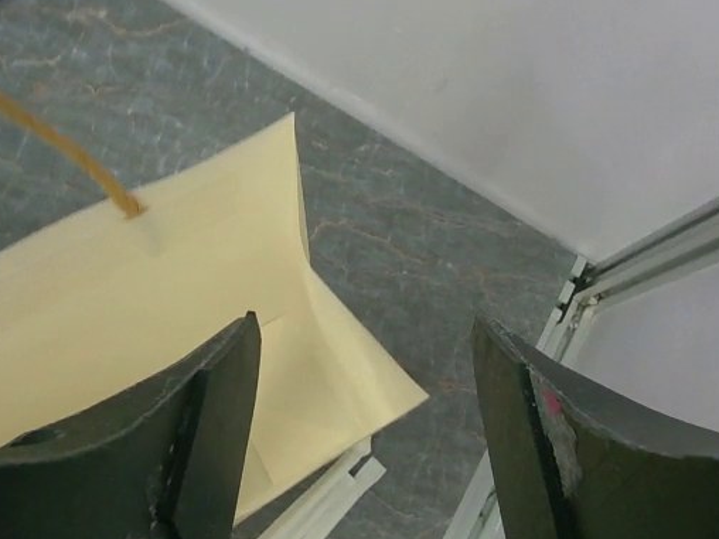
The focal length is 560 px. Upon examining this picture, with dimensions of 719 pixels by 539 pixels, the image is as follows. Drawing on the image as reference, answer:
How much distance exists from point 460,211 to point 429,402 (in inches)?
6.69

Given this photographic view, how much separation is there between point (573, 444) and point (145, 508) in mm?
62

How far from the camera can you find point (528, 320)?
1.552ft

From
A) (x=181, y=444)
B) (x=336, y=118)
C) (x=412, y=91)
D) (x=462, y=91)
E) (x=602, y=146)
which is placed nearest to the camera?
(x=181, y=444)

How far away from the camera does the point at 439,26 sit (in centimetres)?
38.1

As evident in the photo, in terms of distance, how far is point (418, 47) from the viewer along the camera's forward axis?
408 mm

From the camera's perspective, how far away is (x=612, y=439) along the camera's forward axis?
0.241ft

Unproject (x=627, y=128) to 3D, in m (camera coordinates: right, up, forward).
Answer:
(0.180, 0.095, 0.364)

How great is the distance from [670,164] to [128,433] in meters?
0.391

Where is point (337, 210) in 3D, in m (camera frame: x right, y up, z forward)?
(-0.019, 0.051, 0.478)

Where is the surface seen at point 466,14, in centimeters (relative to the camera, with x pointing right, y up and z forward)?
(7.1, 16.8, 36.0)

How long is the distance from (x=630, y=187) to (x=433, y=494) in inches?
10.83

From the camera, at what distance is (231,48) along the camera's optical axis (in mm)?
510

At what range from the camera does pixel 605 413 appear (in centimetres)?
8.6

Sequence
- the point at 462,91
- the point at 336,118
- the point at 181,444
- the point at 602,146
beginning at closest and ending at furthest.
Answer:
the point at 181,444
the point at 602,146
the point at 462,91
the point at 336,118

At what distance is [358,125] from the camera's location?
506mm

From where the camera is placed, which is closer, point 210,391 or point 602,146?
point 210,391

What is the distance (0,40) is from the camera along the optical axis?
0.481 m

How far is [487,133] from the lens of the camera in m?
0.443

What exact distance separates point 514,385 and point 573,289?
41.3cm

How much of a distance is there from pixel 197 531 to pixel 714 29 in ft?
1.084

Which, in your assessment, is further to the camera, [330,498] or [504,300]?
[504,300]

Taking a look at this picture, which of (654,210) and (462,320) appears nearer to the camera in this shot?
(654,210)
